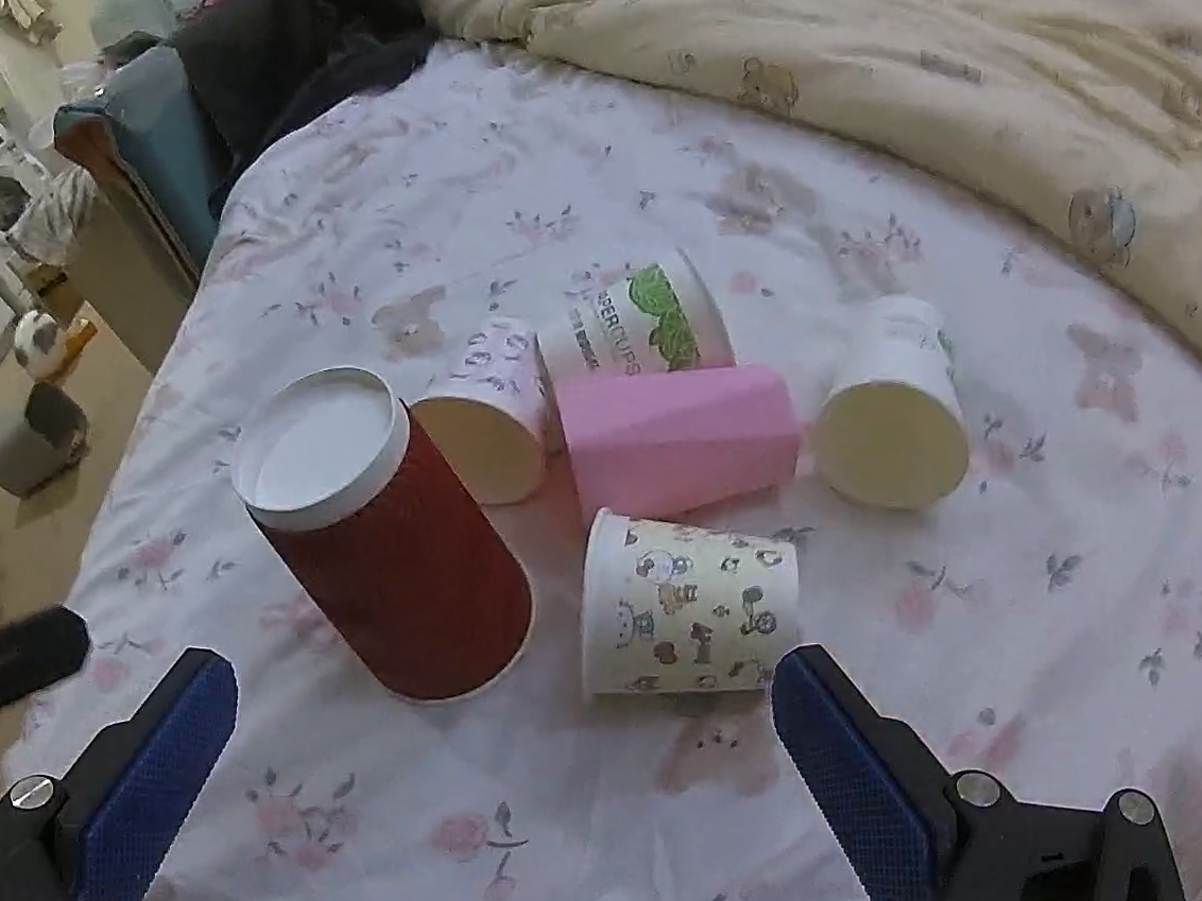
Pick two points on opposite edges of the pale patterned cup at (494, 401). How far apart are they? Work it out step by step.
Actual size ≈ 6.2 cm
Opposite edges: (461, 357), (544, 467)
Size in pixels = √((544 − 461)² + (467 − 357)²) = 138 px
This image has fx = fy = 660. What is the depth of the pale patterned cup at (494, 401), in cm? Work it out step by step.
Distance from the camera = focal length × actual size / size in pixels = 660 × 6.2 / 138 = 29.7 cm
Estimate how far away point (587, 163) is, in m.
0.491
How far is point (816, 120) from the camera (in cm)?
41.1
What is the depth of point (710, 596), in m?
0.198
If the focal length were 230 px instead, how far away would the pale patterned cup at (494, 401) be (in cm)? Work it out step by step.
Distance from the camera = focal length × actual size / size in pixels = 230 × 6.2 / 138 = 10.3 cm
